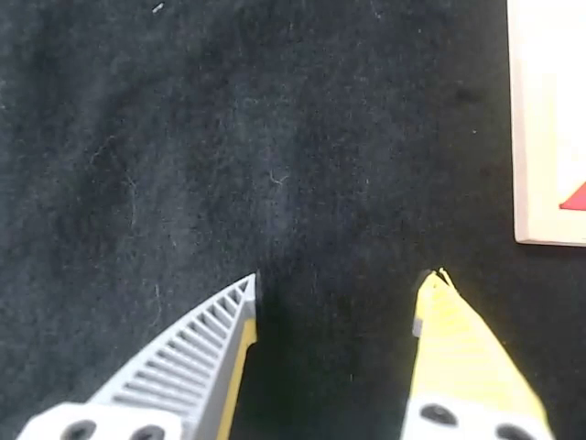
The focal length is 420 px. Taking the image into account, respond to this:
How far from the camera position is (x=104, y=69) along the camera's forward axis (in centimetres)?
14.6

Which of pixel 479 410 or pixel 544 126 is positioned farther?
pixel 544 126

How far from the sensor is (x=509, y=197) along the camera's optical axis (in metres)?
0.136

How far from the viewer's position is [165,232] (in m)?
0.139

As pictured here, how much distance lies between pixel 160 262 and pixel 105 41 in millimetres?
80

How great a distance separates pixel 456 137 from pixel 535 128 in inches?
0.94

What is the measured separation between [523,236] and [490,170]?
23 mm

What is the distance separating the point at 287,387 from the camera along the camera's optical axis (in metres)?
0.132

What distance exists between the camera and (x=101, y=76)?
0.478ft

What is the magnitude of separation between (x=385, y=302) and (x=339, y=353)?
2.2 cm

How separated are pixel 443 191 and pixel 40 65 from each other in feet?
0.477

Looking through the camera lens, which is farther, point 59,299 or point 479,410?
point 59,299

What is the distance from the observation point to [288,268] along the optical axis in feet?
0.448

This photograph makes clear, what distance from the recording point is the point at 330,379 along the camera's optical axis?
132 mm

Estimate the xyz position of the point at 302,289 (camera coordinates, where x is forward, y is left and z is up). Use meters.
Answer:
(0.136, -0.006, -0.024)

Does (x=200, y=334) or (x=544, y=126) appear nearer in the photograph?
(x=200, y=334)

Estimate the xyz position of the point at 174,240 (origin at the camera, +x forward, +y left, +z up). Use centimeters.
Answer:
(13.9, 3.6, -0.9)

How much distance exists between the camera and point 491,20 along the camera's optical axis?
143 millimetres

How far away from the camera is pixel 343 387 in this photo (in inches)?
5.20

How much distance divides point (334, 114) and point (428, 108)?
0.104 feet

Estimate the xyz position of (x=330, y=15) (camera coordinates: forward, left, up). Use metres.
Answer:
(0.146, -0.016, 0.070)
